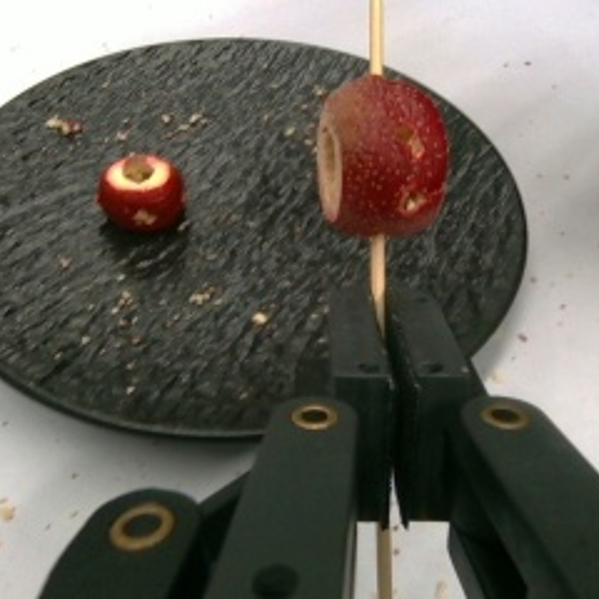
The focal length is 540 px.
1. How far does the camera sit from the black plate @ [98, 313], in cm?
16.7
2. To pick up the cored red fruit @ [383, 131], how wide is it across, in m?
0.021
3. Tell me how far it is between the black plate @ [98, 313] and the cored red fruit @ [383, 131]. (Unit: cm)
12.0
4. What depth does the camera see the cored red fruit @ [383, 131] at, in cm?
8.1
